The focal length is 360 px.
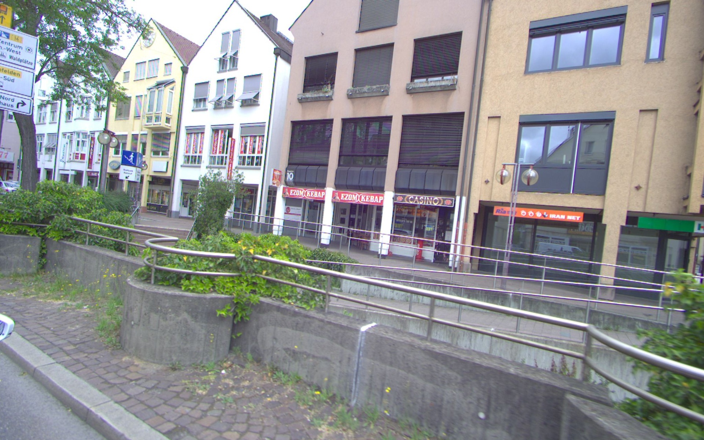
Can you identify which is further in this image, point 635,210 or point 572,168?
point 572,168

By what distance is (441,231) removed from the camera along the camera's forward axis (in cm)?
1775

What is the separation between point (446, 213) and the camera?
58.1ft

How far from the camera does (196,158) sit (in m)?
30.1

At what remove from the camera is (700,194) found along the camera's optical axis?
10.6 meters

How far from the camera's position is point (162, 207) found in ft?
111

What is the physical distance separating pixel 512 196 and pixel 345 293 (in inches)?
290

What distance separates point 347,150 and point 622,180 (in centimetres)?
1194

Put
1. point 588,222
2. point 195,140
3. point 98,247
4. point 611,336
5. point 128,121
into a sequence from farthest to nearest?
point 128,121 → point 195,140 → point 588,222 → point 611,336 → point 98,247

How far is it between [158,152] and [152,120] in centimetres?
296

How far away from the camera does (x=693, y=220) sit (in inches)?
508

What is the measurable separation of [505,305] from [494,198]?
4.87 metres

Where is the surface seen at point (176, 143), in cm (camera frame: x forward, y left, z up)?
(2895, 1419, 661)

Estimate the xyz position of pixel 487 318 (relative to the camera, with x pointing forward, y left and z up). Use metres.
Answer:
(10.46, -3.88, -2.45)

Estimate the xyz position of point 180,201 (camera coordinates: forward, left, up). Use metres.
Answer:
(28.96, 13.86, 2.16)

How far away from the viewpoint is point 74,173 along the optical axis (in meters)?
37.0

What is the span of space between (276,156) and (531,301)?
18694 millimetres

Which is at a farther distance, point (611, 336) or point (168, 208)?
point (168, 208)

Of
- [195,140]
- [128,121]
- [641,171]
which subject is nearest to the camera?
[641,171]

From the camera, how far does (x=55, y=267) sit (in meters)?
5.60

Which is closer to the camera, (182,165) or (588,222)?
(588,222)

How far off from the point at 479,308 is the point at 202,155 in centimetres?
2369

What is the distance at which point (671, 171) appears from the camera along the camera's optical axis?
11536 millimetres
